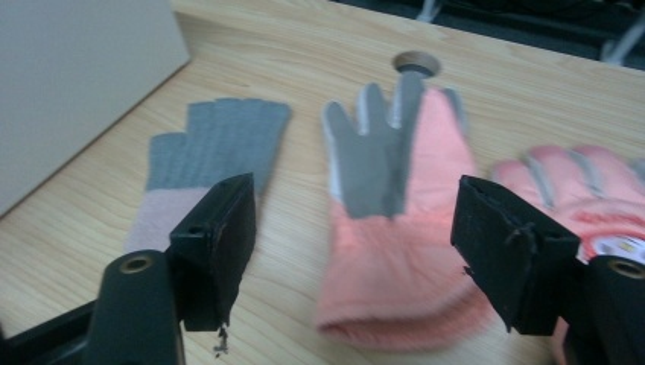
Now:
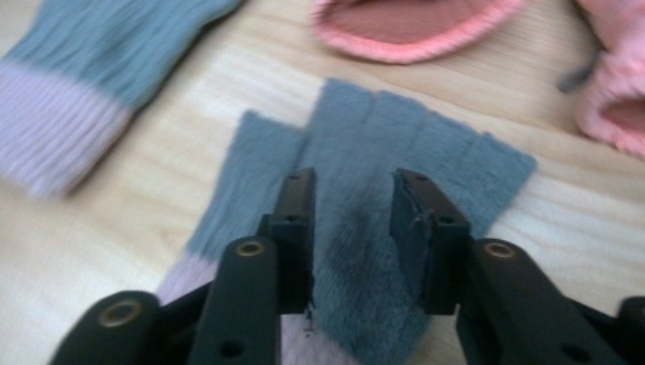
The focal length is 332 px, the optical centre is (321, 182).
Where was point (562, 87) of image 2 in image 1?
out of view
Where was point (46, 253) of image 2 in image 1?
out of view
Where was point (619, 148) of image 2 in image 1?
out of view
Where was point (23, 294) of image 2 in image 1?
out of view
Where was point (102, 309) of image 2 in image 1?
on the gripper
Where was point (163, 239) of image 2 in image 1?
out of view
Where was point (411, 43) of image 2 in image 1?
[399, 336]
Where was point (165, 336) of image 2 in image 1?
on the gripper
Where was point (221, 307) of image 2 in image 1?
on the gripper
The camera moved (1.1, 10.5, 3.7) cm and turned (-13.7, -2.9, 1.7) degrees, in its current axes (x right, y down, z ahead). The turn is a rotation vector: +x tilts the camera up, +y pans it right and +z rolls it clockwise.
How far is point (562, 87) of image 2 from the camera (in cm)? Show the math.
Same point in image 1: out of view, so can't triangulate
Depth by eye ≈ 15.3 cm
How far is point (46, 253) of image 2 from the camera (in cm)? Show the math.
Same point in image 1: out of view, so can't triangulate
Depth by eye ≈ 14.3 cm
